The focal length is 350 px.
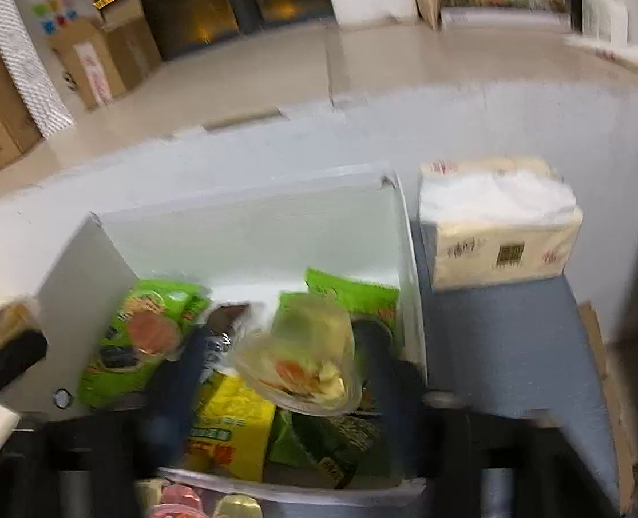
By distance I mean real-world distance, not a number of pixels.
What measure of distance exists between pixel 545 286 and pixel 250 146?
330mm

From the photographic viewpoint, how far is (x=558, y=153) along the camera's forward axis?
346 millimetres

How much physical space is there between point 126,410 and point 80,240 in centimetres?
27.8

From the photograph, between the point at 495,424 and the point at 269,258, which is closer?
the point at 495,424

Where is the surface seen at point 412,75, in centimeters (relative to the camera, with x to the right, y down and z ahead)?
(10.8, -20.0, 34.3)

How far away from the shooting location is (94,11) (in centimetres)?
60.9

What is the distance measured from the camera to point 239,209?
0.275m

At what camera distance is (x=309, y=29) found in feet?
2.069

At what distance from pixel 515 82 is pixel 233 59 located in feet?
1.614

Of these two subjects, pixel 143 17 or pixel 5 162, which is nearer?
pixel 5 162

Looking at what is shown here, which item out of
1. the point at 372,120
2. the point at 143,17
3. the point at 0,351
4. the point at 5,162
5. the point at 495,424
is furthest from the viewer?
the point at 143,17

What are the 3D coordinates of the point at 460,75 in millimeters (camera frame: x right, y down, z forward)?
(160, -196, 325)

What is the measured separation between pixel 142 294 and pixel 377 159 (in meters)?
0.286

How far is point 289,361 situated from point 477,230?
0.632 ft

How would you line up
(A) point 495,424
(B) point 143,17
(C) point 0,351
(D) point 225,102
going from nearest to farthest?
(A) point 495,424, (C) point 0,351, (D) point 225,102, (B) point 143,17

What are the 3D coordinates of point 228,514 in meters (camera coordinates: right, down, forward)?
(-0.052, 0.164, 0.176)

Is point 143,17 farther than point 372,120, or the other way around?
point 143,17

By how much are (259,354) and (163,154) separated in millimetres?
332

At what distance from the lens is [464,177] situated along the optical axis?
0.806 feet

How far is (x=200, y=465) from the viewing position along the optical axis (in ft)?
0.663

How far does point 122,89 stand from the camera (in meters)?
0.593

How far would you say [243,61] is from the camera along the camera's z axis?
53.4 centimetres

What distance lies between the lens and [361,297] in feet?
0.935
